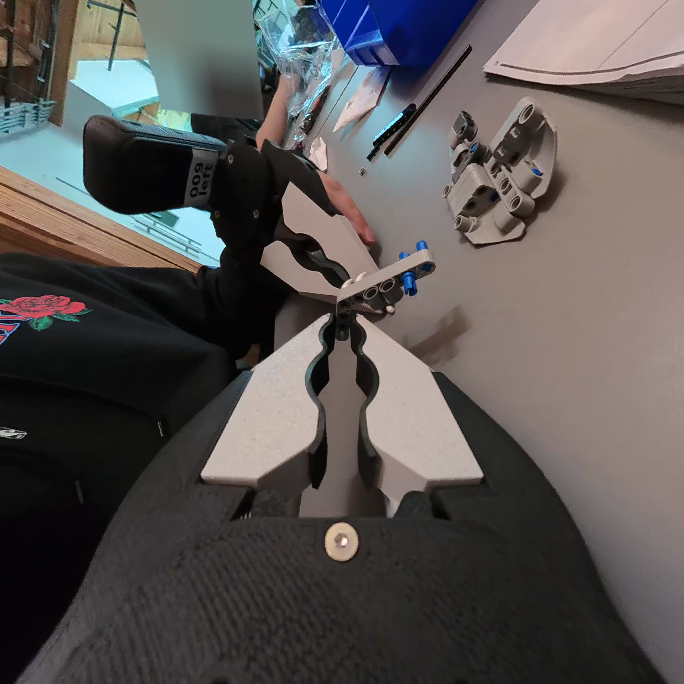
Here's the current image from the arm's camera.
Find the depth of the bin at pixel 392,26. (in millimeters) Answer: ~252mm
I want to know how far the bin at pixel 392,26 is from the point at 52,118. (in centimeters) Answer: ~604.7cm
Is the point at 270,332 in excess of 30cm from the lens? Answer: yes
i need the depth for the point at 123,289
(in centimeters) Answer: ~35.0cm
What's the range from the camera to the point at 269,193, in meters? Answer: ~0.198m
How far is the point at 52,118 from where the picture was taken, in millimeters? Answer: ~3892mm
